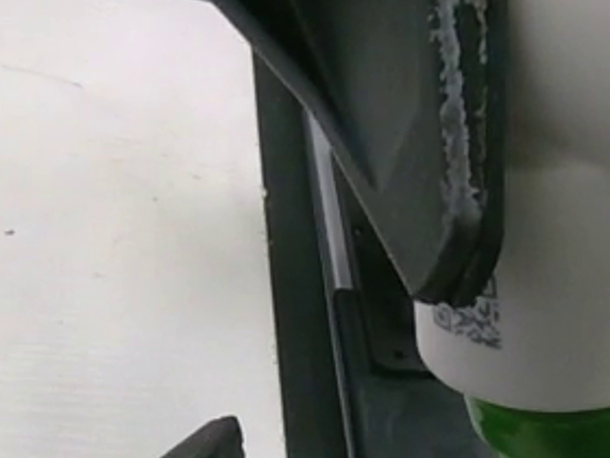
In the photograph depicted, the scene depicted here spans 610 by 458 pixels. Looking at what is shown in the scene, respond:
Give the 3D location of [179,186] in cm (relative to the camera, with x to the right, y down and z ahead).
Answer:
(-7.1, -2.3, 52.3)

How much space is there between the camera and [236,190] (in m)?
0.535

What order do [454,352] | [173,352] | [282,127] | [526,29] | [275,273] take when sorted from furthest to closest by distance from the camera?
[282,127] > [275,273] > [173,352] > [454,352] > [526,29]

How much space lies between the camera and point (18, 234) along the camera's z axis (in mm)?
459

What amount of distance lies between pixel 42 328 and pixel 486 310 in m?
0.356

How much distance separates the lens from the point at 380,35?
94 mm

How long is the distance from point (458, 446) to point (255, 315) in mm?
127

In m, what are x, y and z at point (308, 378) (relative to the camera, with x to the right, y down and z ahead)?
(0.002, 0.076, 0.438)

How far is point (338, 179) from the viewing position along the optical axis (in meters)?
0.560

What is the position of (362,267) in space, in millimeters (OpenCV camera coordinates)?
(34, 22, 499)

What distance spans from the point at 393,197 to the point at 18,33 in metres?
0.544

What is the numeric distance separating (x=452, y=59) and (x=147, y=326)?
1.220ft

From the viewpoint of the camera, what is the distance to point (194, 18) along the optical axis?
671 millimetres

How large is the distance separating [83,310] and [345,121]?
352 millimetres

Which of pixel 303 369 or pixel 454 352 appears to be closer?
pixel 454 352

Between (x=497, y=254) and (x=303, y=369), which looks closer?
(x=497, y=254)

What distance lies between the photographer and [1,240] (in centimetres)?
45.3

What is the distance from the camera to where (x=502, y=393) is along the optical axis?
0.098m

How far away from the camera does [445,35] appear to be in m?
0.082

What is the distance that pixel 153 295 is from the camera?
45.2 centimetres

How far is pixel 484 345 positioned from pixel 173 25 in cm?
58.9

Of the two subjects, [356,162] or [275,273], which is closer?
[356,162]

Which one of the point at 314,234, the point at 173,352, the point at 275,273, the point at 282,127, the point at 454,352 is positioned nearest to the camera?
the point at 454,352
